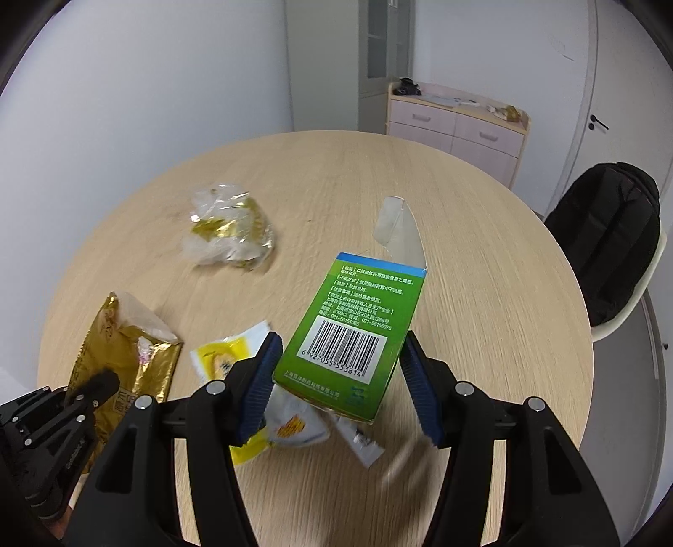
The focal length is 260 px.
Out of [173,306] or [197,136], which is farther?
[197,136]

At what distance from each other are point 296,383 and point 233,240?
6.66 inches

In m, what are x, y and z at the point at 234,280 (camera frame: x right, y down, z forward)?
(-0.110, 0.006, 0.249)

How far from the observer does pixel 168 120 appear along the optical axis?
2.188ft

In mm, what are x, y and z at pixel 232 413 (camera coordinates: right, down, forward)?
(-34, 42, 66)

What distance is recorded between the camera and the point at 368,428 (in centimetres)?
15.3

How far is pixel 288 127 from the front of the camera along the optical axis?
124.0cm

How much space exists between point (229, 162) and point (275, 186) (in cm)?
19.1

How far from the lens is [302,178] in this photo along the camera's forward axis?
0.396 m

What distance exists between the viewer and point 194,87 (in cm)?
68.2

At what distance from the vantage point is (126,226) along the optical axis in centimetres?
33.9

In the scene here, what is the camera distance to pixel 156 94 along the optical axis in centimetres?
56.2

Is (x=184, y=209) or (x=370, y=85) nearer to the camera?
(x=184, y=209)

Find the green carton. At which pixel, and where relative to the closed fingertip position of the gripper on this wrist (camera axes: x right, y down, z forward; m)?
(358, 324), offset (0.006, -0.015, -0.019)

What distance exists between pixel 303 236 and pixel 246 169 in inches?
9.97

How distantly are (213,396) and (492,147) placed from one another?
1507mm

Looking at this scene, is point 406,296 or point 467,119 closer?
point 406,296

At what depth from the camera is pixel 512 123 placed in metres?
0.993
